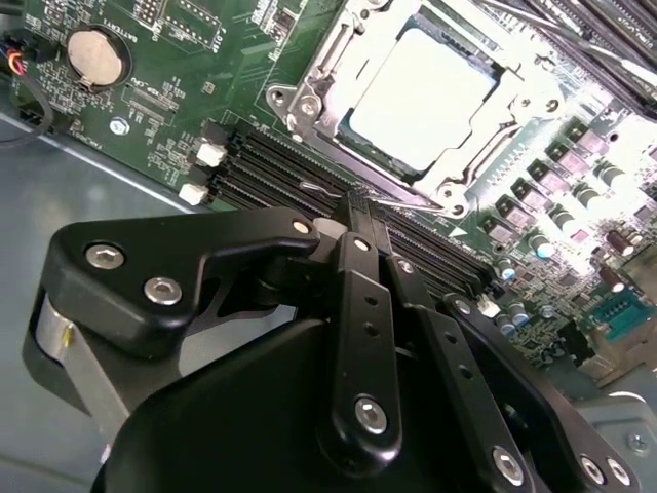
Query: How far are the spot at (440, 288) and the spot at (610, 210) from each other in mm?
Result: 84 mm.
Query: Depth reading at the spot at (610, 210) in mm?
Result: 184 mm.
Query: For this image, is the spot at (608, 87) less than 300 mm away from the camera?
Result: Yes.
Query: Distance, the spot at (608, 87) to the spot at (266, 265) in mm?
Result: 149 mm.
